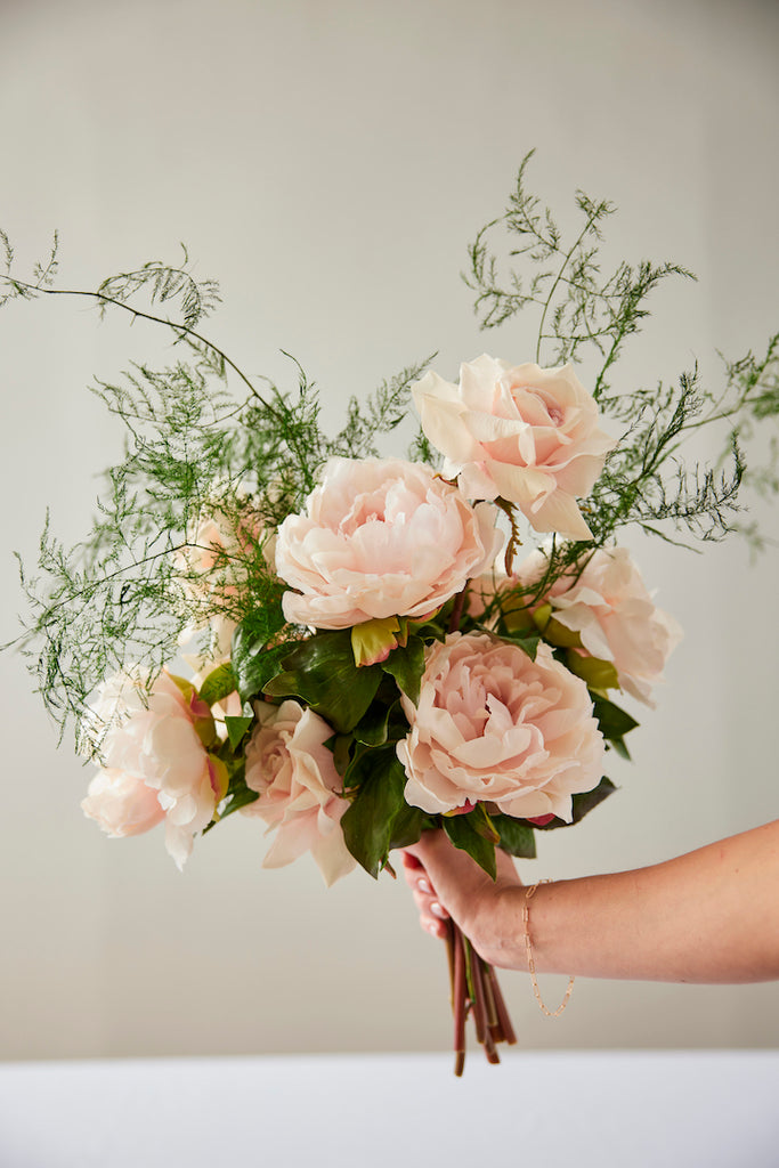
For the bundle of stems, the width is 1.4 inches.
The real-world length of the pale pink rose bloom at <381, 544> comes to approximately 4.7 inches.
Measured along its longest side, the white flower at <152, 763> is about 4.8 inches.
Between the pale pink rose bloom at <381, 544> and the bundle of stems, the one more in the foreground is the pale pink rose bloom.
